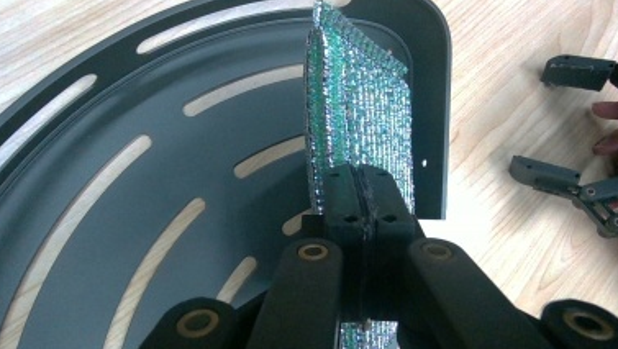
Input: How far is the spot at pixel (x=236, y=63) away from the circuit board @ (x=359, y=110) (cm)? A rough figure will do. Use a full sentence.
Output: The direct distance between the spot at pixel (x=236, y=63) and the circuit board @ (x=359, y=110) works out to 9 cm.
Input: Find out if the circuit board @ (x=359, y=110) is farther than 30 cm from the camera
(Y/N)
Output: N
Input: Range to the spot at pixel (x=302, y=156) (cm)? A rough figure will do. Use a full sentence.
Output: The spot at pixel (x=302, y=156) lies at roughly 20 cm from the camera.
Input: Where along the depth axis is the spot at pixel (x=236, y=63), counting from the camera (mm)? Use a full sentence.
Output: The estimated depth of the spot at pixel (x=236, y=63) from the camera is 194 mm.
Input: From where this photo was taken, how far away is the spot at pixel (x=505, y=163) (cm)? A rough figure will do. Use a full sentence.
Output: From the viewpoint of this photo, the spot at pixel (x=505, y=163) is 25 cm away.
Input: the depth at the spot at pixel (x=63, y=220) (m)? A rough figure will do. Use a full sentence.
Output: Relative to the camera, the spot at pixel (x=63, y=220) sits at a depth of 0.16 m.
